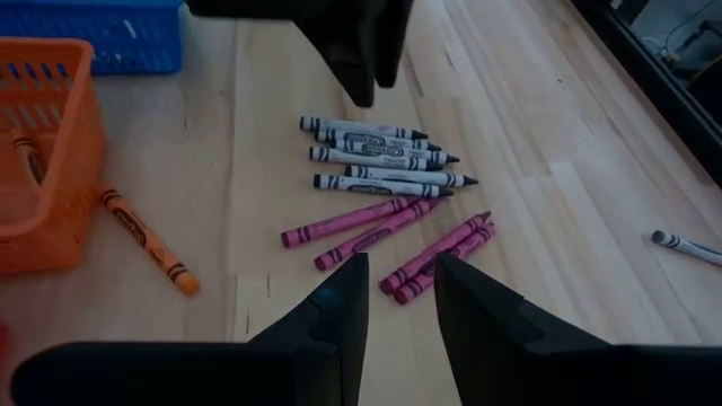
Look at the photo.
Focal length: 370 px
Which is farther from the spot the photo was taken from, pixel (x=190, y=205) or pixel (x=480, y=147)? Format: JSON
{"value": "pixel (x=480, y=147)"}
Please estimate how far pixel (x=663, y=27) lies from pixel (x=387, y=161). (Unit: centimetres) Format: JSON
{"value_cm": 312.1}
the depth at pixel (x=232, y=69) in centimetres? Format: JSON
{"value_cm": 27.8}
i need the depth for pixel (x=663, y=27)
(Unit: centimetres) Format: JSON
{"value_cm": 239.9}
how about pixel (x=190, y=63), is it farther than 18 centimeters from the camera
Format: JSON
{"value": true}
Pixel (x=190, y=63) is how far from pixel (x=232, y=69) in centimetres? Format: JSON
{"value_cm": 3.1}
Camera-to-pixel (x=609, y=222) range in centimetres? Format: JSON
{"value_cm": 26.2}
